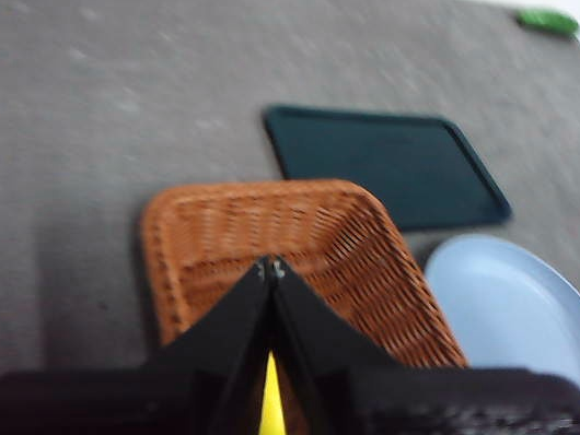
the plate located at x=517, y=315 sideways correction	Right by 23 cm
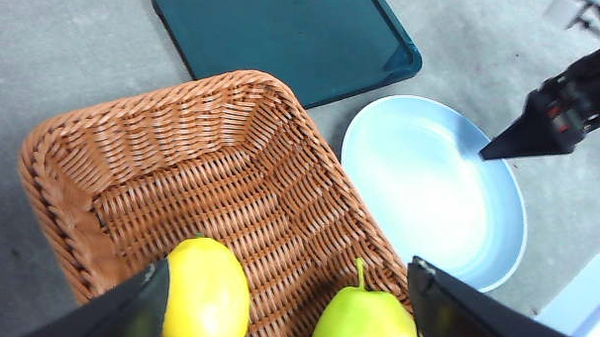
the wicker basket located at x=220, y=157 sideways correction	Left by 6 cm
